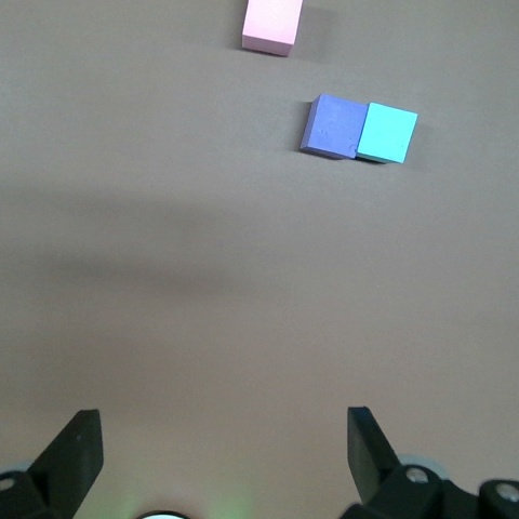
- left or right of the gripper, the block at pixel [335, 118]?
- right
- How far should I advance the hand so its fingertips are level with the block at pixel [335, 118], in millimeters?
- 344mm
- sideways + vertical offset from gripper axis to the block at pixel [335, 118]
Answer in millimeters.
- 110mm right and 187mm up
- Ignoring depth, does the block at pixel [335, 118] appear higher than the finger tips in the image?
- yes
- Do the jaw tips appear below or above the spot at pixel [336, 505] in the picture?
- above
